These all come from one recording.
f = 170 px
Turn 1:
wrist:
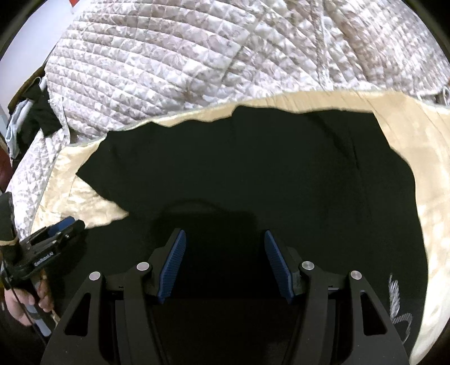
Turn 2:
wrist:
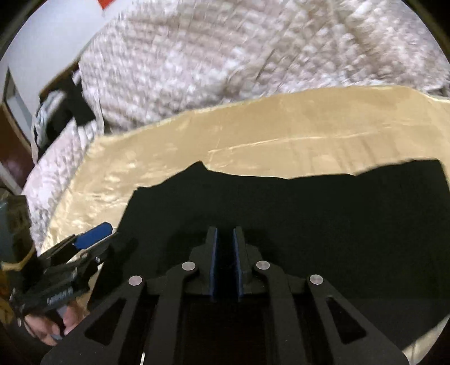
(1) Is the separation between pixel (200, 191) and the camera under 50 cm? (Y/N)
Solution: Y.
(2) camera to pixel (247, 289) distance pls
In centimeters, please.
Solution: 6.9 cm.
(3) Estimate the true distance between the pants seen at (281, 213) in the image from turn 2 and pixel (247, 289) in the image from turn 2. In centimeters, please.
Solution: 9.1 cm.
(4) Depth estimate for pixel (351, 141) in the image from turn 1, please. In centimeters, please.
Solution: 15.6 cm.
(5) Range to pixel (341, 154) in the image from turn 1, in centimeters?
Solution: 15.4 cm.
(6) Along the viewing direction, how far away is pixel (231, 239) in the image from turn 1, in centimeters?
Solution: 13.6 cm.
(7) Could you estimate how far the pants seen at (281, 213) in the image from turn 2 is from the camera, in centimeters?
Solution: 14.7 cm.
